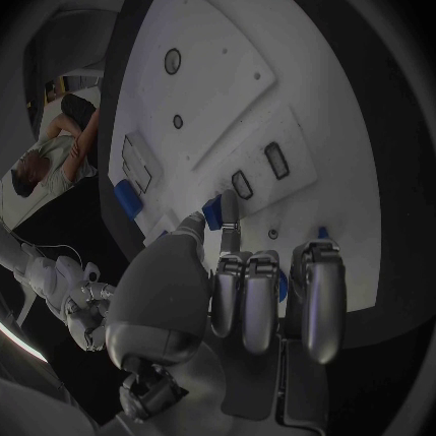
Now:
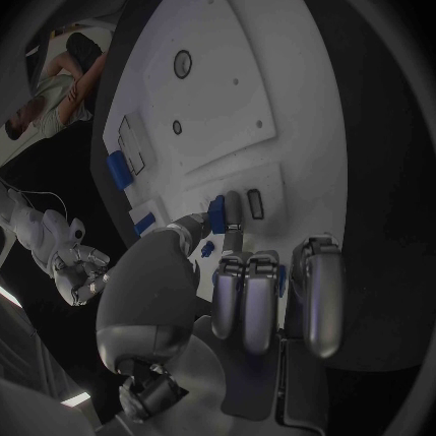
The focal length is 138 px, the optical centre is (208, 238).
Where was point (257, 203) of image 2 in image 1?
[278, 159]
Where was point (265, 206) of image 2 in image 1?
[288, 157]
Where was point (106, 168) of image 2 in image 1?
[115, 207]
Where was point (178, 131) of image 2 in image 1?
[179, 125]
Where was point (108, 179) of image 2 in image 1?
[119, 218]
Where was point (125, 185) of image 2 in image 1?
[135, 212]
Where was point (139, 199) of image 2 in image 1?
[151, 223]
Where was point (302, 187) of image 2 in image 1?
[317, 122]
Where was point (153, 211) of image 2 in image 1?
[167, 228]
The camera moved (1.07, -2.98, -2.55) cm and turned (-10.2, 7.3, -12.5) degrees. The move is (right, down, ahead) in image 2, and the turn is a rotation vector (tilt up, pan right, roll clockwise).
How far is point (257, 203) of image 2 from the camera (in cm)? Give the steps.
In image 1: (278, 159)
Lens distortion: too large to triangulate
Estimated depth ≈ 11.7 cm
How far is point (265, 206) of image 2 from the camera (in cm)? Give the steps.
In image 1: (288, 157)
Lens distortion: too large to triangulate
Estimated depth ≈ 11.4 cm
